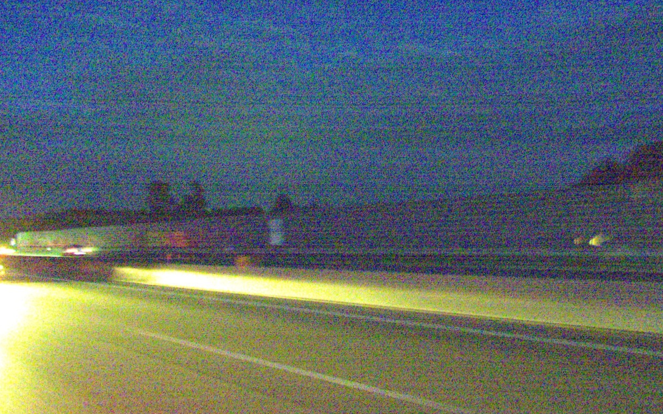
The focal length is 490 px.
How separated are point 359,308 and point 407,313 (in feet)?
4.51

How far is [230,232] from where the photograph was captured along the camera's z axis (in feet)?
171

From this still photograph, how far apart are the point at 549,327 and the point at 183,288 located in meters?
13.1

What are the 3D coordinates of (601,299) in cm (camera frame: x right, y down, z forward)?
(446, 148, 778)

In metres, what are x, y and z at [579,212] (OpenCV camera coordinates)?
(13.61, 0.29, 26.27)

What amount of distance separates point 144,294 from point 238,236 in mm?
34254

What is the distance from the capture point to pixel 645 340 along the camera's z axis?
702 cm

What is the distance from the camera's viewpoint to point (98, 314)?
38.7 feet

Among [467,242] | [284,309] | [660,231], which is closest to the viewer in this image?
[284,309]

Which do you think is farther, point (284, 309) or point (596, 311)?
point (284, 309)

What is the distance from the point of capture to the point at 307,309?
11.8m

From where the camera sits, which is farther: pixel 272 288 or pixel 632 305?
pixel 272 288

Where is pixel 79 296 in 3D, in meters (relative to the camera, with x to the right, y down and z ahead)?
(-8.05, 2.83, 16.43)

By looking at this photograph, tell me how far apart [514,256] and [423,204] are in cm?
756

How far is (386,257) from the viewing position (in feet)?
113

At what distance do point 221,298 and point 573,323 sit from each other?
1017 centimetres

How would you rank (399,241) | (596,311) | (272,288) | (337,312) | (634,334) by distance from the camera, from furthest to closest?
(399,241)
(272,288)
(337,312)
(596,311)
(634,334)

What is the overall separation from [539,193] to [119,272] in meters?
22.4

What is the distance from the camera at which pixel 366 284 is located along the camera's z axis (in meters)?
11.6

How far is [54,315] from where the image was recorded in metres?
11.7

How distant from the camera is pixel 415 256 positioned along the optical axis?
112ft

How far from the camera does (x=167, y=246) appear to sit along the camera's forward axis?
62.4 m

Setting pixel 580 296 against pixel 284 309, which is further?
pixel 284 309
